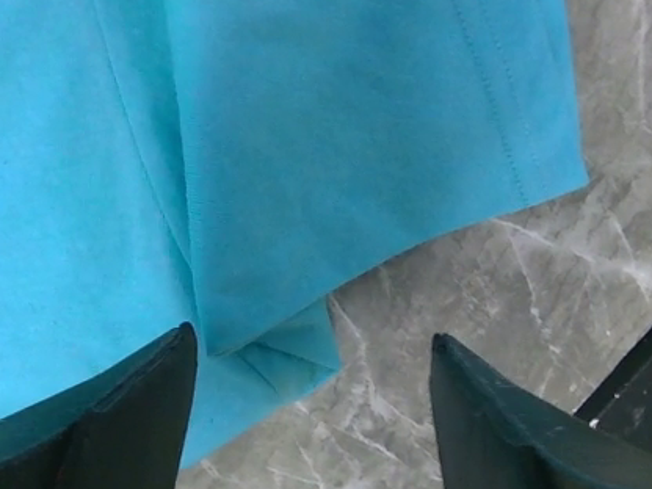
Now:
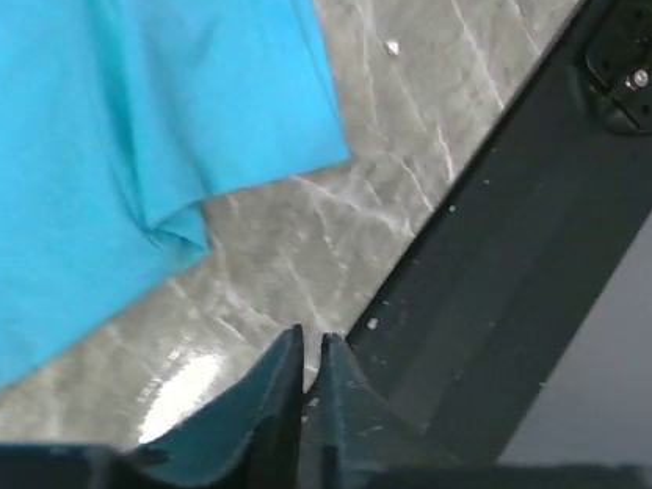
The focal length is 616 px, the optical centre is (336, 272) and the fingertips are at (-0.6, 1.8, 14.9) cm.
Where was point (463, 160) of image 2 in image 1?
out of view
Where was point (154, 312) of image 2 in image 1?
[262, 434]
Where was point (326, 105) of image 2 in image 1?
[551, 90]
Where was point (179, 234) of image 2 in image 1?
[289, 352]
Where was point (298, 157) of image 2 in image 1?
[489, 195]
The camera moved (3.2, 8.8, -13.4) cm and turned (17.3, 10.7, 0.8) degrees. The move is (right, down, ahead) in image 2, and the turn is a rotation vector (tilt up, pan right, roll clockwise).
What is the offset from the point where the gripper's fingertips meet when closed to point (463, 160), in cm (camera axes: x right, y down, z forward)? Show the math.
Same point in image 1: out of view, so can't triangulate
Depth ≈ 34.8 cm
Right of the camera = (x - centre x) · depth / focal length = (463 - 336) · 34.8 / 616 = 7.2 cm
Down from the camera = (y - centre y) · depth / focal length = (160 - 272) · 34.8 / 616 = -6.3 cm
From the fingertips = (right, down, depth) - fingertips = (7.2, -6.3, 34.8) - (-0.6, 1.8, 14.9) = (7.8, -8.1, 19.9) cm
Between the fingers? no
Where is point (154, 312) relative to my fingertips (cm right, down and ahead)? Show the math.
Same point in image 1: (262, 434)
Lens distortion: small
Corrected for the turn = (262, 434) rotated by (-17.3, -10.7, -0.8) degrees = (124, 674)
Parallax in y = 674 - 312 = 362 px
Pixels from centre = 674 - 272 = 402 px
Depth = (focal length · move down - pixels from centre · move ahead) / parallax = (616 · 8.8 - 402 · (-13.4)) / 362 = (5420.8 - (-5386.8)) / 362 = 10807.6 / 362 = 29.9 cm
Right of the camera = (x - centre x) · depth / focal length = (154 - 336) · 29.9 / 616 = -8.8 cm
Down from the camera = (y - centre y) · depth / focal length = (312 - 272) · 29.9 / 616 = 1.9 cm
From the fingertips = (right, down, depth) - fingertips = (-8.8, 1.9, 29.9) - (-0.6, 1.8, 14.9) = (-8.2, 0.1, 15.0) cm
Between the fingers? no
